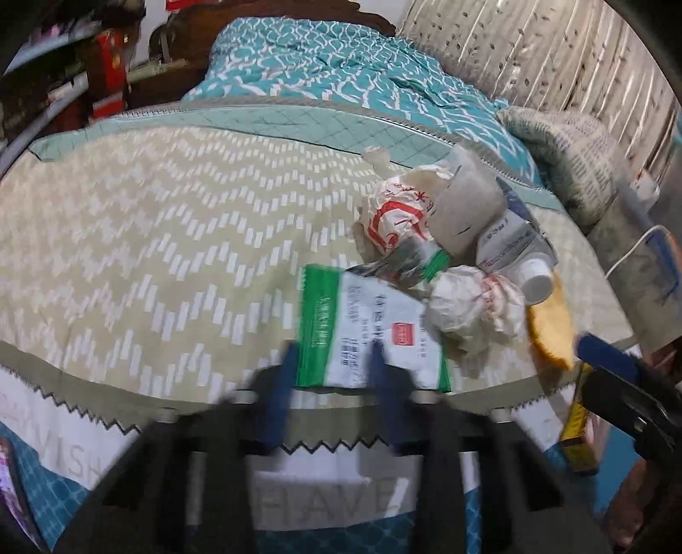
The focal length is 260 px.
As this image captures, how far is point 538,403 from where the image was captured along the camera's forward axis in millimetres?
139

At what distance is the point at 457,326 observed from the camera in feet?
0.433

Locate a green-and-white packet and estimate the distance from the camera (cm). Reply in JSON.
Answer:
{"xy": [367, 337], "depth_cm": 13.8}

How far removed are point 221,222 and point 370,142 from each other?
9.13 inches

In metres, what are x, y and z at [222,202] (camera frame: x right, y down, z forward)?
(-0.085, -0.065, 0.180)

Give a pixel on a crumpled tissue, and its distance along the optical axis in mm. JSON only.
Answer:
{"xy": [473, 311], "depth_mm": 127}

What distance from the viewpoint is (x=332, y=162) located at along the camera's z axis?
0.253 meters

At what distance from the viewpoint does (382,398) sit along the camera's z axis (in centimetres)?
8.4

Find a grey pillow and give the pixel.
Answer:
(567, 158)

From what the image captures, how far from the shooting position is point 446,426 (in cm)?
6.3

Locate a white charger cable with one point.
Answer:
[632,249]

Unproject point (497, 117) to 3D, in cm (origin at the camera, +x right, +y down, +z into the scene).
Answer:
(54.6, -56.6, 61.3)

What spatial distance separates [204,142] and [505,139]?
27.86 inches

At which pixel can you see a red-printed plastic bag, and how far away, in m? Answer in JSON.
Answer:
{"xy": [397, 213], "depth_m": 0.154}

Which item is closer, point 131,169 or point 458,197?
point 458,197

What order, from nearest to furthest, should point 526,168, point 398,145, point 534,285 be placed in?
1. point 534,285
2. point 398,145
3. point 526,168

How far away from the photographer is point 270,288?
0.148m

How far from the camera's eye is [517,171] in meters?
0.471

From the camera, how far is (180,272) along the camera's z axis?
0.136 metres

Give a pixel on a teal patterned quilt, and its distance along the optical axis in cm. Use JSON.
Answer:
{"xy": [341, 73], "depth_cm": 66.9}

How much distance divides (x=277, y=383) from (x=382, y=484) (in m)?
0.077

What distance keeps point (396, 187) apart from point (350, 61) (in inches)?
44.66

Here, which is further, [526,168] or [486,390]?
[526,168]
